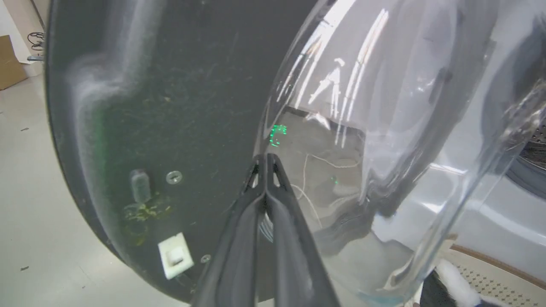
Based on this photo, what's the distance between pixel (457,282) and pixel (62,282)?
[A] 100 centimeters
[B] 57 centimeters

[A] 100 centimeters

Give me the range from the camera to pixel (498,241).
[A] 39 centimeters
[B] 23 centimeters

[A] 39 centimeters

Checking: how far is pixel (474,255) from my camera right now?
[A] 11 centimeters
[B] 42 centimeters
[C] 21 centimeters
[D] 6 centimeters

[B] 42 centimeters

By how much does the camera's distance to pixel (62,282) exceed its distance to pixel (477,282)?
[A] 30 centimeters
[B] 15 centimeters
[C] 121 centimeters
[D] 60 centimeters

[B] 15 centimeters

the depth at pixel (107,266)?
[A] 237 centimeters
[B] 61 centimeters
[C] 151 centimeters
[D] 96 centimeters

[B] 61 centimeters

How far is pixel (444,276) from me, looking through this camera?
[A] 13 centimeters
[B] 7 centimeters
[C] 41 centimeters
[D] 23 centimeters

[C] 41 centimeters

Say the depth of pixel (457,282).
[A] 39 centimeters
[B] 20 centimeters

[A] 39 centimeters

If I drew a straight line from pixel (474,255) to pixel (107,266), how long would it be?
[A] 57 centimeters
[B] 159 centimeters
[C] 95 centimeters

[C] 95 centimeters

